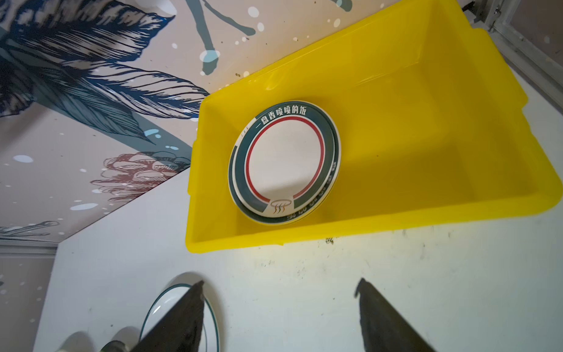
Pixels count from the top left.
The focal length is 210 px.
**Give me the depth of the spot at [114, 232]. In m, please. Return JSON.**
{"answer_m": 0.532}

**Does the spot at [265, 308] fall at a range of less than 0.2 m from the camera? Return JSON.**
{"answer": false}

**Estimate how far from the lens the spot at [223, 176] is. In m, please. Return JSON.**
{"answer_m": 0.354}

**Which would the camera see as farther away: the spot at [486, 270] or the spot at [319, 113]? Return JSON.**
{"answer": "spot at [319, 113]"}

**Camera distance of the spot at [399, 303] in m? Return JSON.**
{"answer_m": 0.237}

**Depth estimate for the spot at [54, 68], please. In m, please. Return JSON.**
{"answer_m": 0.281}

